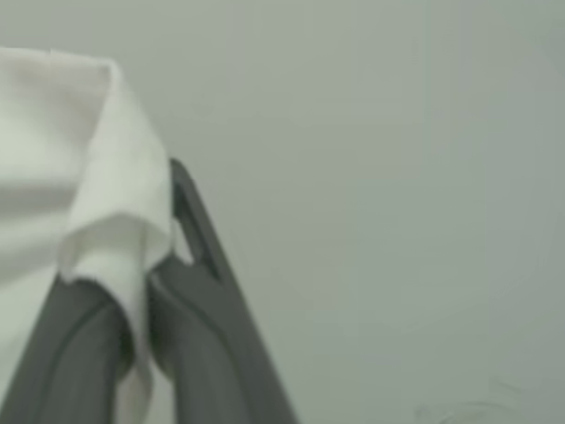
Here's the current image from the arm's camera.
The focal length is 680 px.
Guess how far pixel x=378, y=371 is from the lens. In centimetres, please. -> 65.6cm
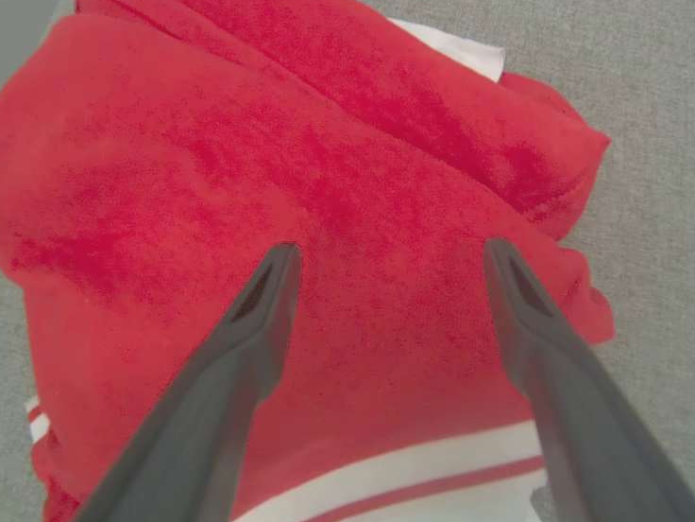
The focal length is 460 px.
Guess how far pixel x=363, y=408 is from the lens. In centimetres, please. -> 14.3cm
